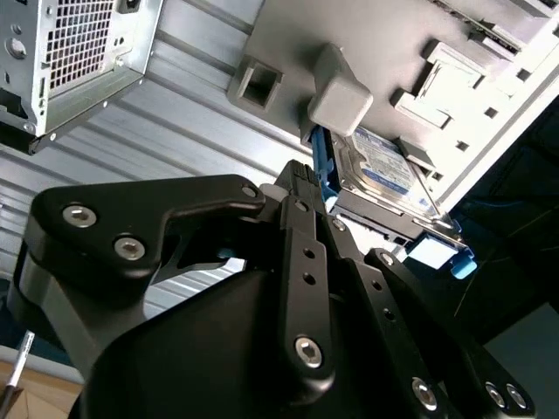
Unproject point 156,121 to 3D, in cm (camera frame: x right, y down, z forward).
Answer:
(-12.6, -8.9, 35.7)

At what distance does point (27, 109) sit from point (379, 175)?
22.0 cm

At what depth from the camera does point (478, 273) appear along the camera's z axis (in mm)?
1490

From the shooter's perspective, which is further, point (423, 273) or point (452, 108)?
point (423, 273)

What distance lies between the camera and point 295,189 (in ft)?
0.471

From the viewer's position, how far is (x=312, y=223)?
0.389 ft

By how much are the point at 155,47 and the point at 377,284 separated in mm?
313

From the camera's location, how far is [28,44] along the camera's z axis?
0.159m

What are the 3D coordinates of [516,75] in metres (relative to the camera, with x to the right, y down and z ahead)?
(0.222, -0.123, 0.318)

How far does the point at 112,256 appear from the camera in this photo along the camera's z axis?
67 mm

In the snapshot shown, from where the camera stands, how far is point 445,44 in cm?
28.8

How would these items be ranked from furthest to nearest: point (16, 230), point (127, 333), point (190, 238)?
point (16, 230)
point (190, 238)
point (127, 333)

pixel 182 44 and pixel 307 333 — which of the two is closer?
pixel 307 333

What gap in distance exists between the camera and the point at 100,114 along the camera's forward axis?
0.356 metres

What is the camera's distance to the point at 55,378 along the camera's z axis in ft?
3.136

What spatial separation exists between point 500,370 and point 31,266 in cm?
11.5

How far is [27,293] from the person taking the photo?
7.7 centimetres

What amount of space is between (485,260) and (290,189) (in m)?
1.583

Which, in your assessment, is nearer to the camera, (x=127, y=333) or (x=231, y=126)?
(x=127, y=333)

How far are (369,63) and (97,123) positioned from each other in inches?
11.03

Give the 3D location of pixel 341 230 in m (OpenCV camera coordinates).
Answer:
(0.024, 0.008, 0.130)

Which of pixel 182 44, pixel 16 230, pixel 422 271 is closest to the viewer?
pixel 182 44

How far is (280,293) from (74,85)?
238 mm
